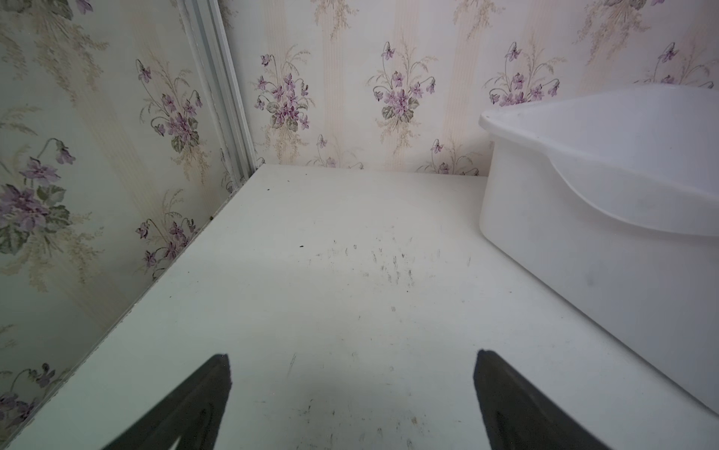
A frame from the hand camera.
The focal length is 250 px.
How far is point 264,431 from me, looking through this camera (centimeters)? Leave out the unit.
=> 18.6
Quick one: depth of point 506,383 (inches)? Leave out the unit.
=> 3.0
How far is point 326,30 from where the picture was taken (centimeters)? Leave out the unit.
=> 44.9
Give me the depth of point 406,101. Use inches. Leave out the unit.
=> 18.9
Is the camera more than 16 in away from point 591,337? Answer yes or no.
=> No.
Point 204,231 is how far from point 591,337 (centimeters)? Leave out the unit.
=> 47.1
